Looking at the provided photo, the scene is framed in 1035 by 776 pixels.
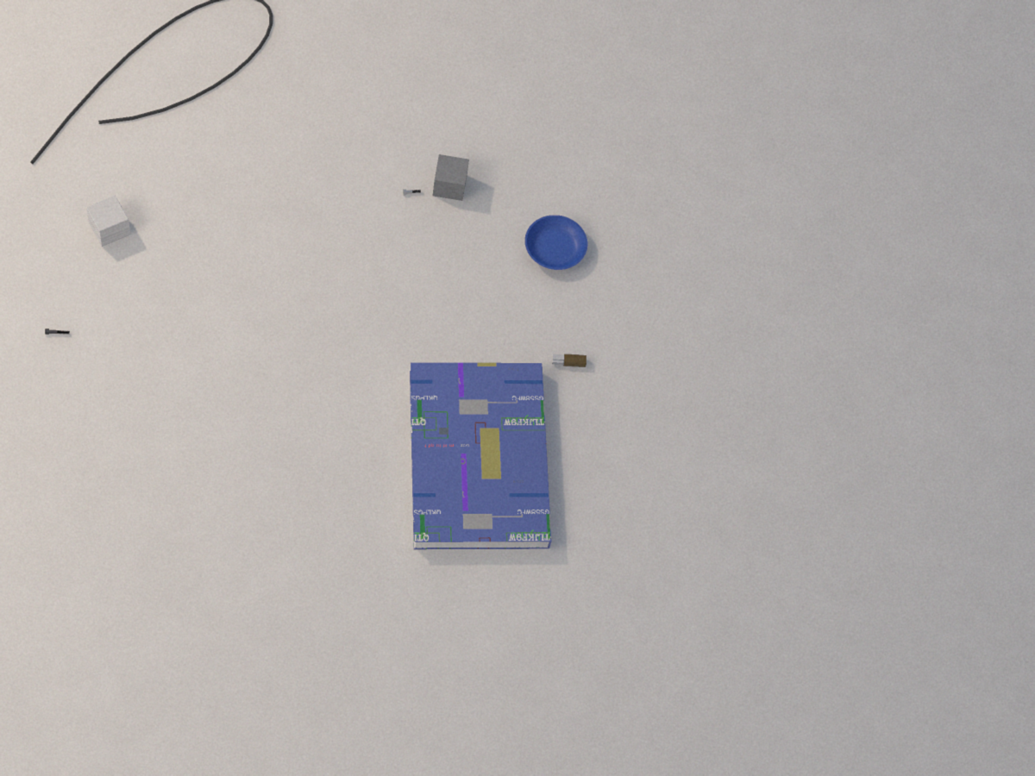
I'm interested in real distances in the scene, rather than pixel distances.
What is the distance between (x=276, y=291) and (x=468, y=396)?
295 mm

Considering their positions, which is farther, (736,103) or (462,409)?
(736,103)

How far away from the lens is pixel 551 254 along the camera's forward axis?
298.1 centimetres

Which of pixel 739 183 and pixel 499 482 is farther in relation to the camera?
pixel 739 183

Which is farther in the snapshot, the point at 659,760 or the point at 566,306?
the point at 566,306

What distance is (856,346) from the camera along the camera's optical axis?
296.6 centimetres

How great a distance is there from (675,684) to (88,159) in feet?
3.428

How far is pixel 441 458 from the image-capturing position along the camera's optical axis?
2812mm

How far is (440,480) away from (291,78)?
64.1 centimetres

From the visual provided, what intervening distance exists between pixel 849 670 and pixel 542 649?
0.381 metres

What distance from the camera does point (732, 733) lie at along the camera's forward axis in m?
2.712

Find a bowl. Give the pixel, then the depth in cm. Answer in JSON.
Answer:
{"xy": [555, 242], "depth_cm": 298.9}

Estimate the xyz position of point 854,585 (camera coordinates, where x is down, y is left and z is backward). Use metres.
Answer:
(0.248, -0.423, -2.813)

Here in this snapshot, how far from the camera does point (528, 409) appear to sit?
9.361ft

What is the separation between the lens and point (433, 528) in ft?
9.082

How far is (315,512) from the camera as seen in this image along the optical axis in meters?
2.790

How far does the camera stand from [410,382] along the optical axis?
288.1cm

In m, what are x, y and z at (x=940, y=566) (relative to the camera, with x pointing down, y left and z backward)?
(0.226, -0.535, -2.836)
